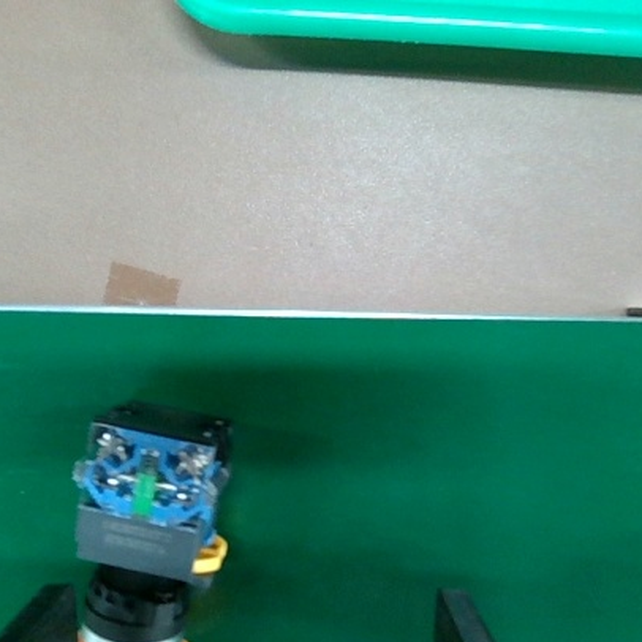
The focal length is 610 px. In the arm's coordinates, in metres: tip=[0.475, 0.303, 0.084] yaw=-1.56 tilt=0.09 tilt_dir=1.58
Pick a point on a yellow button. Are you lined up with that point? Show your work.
Yellow button: pixel (147, 540)
Spot straight below the gripper: (270, 576)
Gap right in the picture ≈ -0.028 m
Gap up in the picture ≈ 0.020 m
Picture right, in the arm's axes = (cos(yaw), sin(yaw)) = (cos(-1.56), sin(-1.56)) = (0.011, -1.000)
Picture up, in the arm's axes = (-sin(yaw), cos(yaw)) = (1.000, 0.011)
Move = gap right × picture right + gap up × picture up = -0.028 × (0.011, -1.000) + 0.020 × (1.000, 0.011) = (0.020, 0.028) m
New position = tip + move = (0.475, 0.303) + (0.020, 0.028) = (0.495, 0.331) m
Distance to move = √(0.020² + 0.028²) = 0.034 m
Lined up (within 0.02 m)? 0.034 ≥ 0.02, so no
